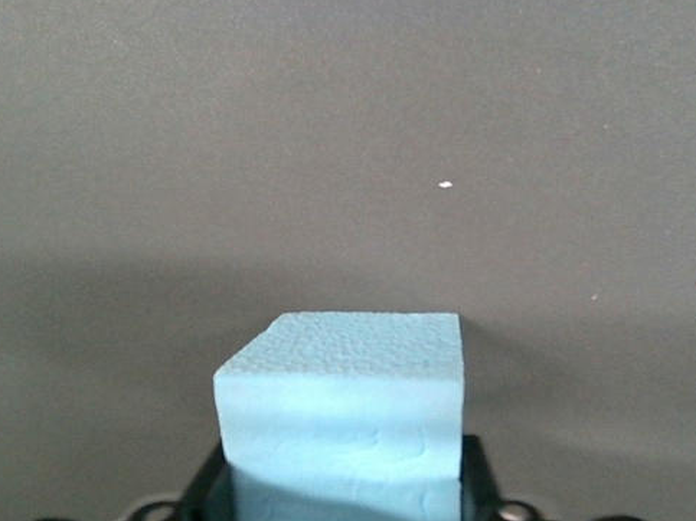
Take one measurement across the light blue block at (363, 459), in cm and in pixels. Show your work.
Actual size ~ 5.7 cm
Edges: (228, 458), (459, 461)
Apparent size = sqrt((459 - 228)**2 + (461 - 458)**2) = 231 px
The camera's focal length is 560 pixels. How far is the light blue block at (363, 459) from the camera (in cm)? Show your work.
Depth = focal length * actual size / apparent size = 560 * 5.7 / 231 = 13.8 cm
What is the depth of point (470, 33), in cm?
16.7
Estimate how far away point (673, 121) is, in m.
0.165
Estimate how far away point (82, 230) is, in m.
0.193
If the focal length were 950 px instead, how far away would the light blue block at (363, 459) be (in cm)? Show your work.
Depth = focal length * actual size / apparent size = 950 * 5.7 / 231 = 23.4 cm
